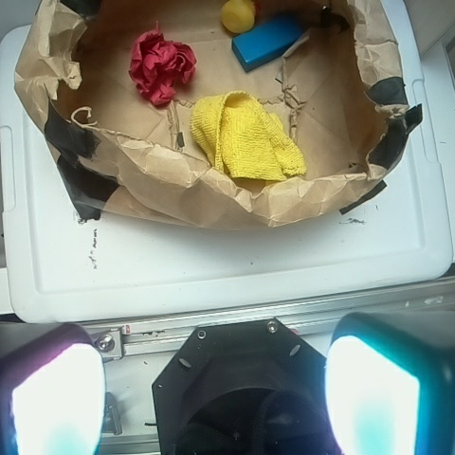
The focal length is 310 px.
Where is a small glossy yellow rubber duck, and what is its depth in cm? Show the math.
Pixel: (238, 14)
Edges: (220, 17), (255, 17)
Size in pixels = 255 - 220 = 35 px
Real size ≈ 3.2 cm
Distance from the camera = focal length * real size / size in pixels = 310 * 3.2 / 35 = 28.3 cm
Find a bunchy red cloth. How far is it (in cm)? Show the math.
Pixel: (161, 64)
Edges: (137, 86), (180, 43)
Size in pixels = sqrt((180 - 137)^2 + (86 - 43)^2) = 61 px
Real size ≈ 5.2 cm
Distance from the camera = focal length * real size / size in pixels = 310 * 5.2 / 61 = 26.4 cm
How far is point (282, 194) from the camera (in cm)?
17.2
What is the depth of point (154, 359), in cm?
28.4
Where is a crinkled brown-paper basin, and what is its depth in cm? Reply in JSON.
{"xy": [201, 195], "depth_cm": 17.4}
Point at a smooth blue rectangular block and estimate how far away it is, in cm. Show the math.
Pixel: (269, 41)
Edges: (260, 24), (278, 57)
Size in pixels = sqrt((278 - 260)^2 + (57 - 24)^2) = 38 px
Real size ≈ 3.4 cm
Distance from the camera = focal length * real size / size in pixels = 310 * 3.4 / 38 = 27.7 cm
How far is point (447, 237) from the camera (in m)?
0.273
